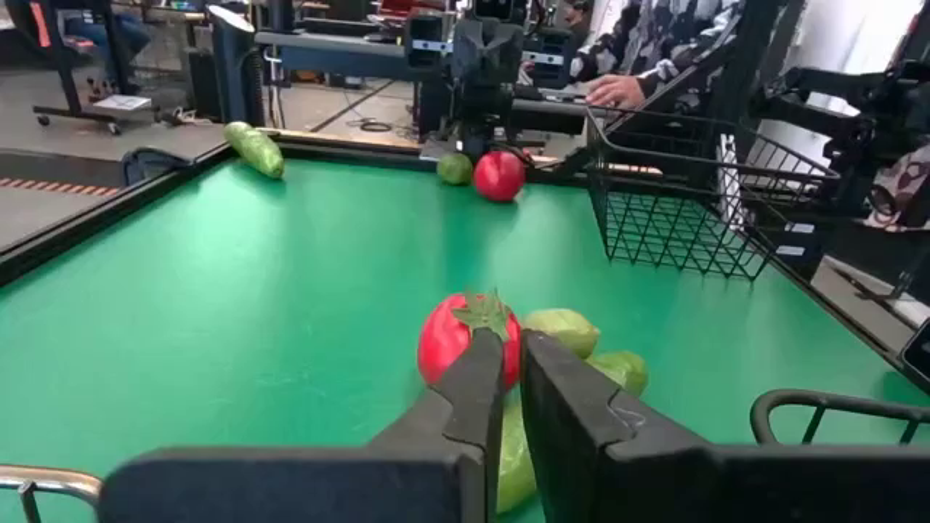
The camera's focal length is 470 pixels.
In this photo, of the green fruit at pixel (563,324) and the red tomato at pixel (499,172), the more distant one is the red tomato.
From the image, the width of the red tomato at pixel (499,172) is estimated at 68 mm.
